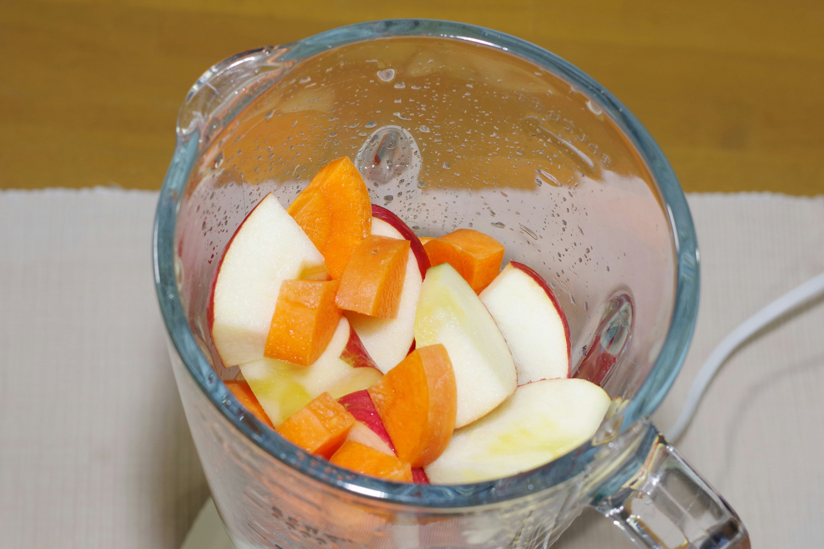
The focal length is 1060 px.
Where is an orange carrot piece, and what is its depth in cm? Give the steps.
Location: (418, 405)
Edge pixels: (414, 466), (423, 347)
Span in pixels = √((423 - 414)² + (466 - 347)²) = 119 px
Actual span ≈ 3.1 cm
Depth = focal length · actual span / span in pixels = 1060 · 3.1 / 119 = 27.6 cm
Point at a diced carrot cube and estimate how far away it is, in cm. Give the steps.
Location: (334, 213)
Edge pixels: (334, 277), (335, 160)
Span in pixels = √((335 - 334)² + (277 - 160)²) = 117 px
Actual span ≈ 3.4 cm
Depth = focal length · actual span / span in pixels = 1060 · 3.4 / 117 = 30.8 cm
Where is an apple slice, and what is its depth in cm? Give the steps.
Location: (522, 431)
Edge pixels: (428, 475), (605, 393)
Span in pixels = √((605 - 428)² + (475 - 393)²) = 195 px
Actual span ≈ 5.1 cm
Depth = focal length · actual span / span in pixels = 1060 · 5.1 / 195 = 27.7 cm
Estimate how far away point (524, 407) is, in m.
0.286
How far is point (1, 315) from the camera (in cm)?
40.7
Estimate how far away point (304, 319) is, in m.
0.279
